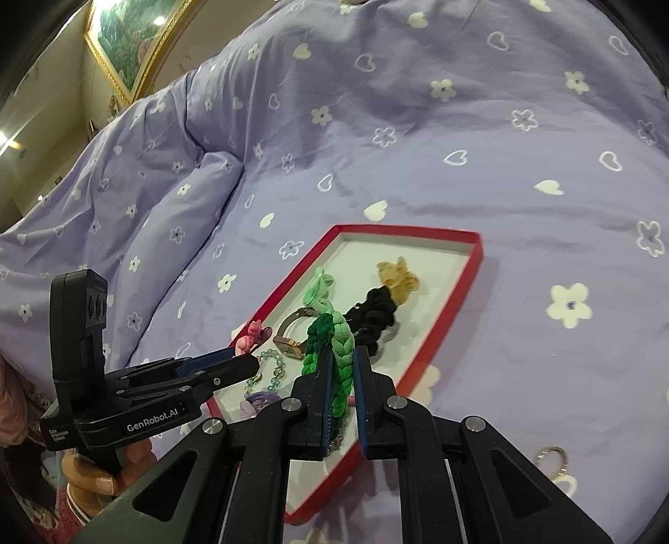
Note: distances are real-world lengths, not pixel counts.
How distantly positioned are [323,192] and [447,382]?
1.269ft

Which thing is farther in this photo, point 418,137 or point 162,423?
point 418,137

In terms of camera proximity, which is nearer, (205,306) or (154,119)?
(205,306)

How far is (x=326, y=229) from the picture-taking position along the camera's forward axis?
0.391 metres

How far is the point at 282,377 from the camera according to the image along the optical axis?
25.3 centimetres

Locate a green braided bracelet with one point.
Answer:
(336,345)

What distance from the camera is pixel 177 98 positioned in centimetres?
58.2

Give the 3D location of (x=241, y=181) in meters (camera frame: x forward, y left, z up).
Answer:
(0.669, 0.290, 0.309)

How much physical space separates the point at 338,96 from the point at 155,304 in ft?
2.065

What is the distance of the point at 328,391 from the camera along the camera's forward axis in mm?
89

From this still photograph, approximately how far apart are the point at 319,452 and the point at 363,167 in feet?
1.402

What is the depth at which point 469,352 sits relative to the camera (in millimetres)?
176

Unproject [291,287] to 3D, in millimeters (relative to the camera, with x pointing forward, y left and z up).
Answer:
(335, 64, 0)

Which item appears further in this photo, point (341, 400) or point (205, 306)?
point (205, 306)

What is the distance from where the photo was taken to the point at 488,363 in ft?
0.530

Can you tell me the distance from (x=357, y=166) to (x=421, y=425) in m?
0.425

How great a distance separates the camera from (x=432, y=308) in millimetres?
220

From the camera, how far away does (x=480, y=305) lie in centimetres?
19.5
